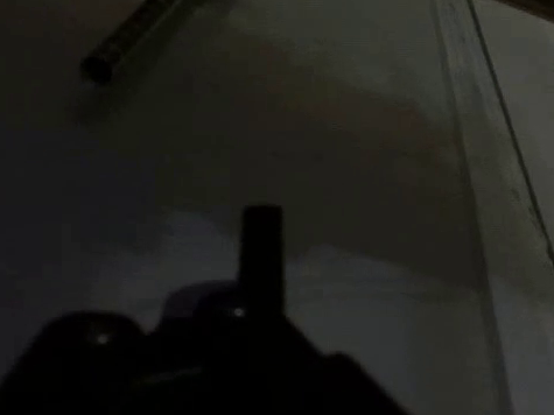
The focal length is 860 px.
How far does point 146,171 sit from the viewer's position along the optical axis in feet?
1.803

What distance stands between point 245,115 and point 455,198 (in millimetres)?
178

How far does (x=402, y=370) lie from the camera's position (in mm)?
465

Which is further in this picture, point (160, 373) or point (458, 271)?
point (458, 271)

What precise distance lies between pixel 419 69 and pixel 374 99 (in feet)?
0.479

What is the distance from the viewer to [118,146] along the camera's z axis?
567 millimetres

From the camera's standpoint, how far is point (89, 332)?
0.377 ft

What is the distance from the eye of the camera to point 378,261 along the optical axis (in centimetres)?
55.6

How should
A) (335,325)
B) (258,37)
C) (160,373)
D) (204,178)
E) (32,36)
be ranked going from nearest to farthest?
(160,373) → (335,325) → (204,178) → (32,36) → (258,37)

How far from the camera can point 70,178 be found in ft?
1.694

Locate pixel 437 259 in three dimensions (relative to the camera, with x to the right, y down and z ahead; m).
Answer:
(0.109, 0.035, 0.581)

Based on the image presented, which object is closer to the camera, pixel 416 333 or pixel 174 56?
pixel 416 333

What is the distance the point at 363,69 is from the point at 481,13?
1.597 ft

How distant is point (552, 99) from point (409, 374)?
0.626 metres

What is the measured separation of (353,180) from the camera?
2.105ft

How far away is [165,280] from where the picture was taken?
0.464 m

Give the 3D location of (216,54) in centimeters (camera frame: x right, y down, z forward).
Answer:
(-5.4, -13.8, 76.5)

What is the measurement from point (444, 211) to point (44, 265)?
325mm

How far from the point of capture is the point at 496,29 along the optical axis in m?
1.216

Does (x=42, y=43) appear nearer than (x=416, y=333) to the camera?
No

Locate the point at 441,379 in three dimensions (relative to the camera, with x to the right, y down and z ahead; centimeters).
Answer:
(9.0, 9.4, 47.0)

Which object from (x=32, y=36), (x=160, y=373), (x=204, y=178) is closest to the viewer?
(x=160, y=373)

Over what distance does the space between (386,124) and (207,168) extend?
231 mm
